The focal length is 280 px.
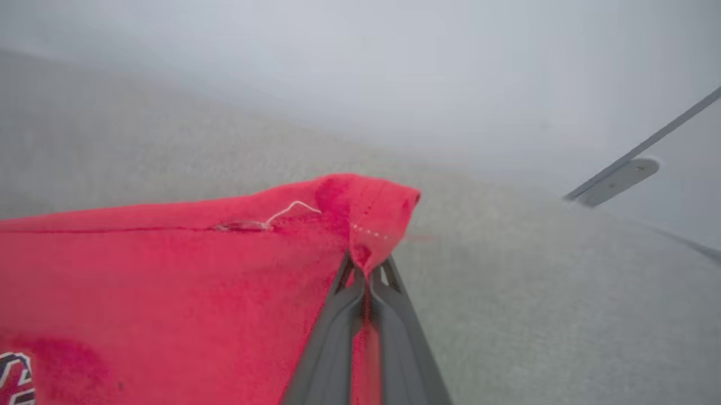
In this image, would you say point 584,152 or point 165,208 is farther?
point 584,152

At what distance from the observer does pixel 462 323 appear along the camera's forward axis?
0.20m

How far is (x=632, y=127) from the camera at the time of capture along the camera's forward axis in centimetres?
29.4

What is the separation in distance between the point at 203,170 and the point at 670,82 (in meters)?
0.44

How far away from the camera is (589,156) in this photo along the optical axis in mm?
348

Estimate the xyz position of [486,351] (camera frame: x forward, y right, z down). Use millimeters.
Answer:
(196, 88, 106)

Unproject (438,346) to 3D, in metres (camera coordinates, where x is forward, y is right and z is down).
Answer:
(0.197, 0.054, 0.102)

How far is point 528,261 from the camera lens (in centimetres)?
23.0

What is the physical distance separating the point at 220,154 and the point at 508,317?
28.6 centimetres

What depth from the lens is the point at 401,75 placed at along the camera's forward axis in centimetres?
32.0

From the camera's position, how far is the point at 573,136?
32.9cm

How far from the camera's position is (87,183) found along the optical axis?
249mm

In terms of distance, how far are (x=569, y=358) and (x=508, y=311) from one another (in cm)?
5.1

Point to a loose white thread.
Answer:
(277, 216)

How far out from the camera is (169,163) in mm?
262

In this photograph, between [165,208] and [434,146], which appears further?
[434,146]

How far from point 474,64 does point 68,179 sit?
412 millimetres
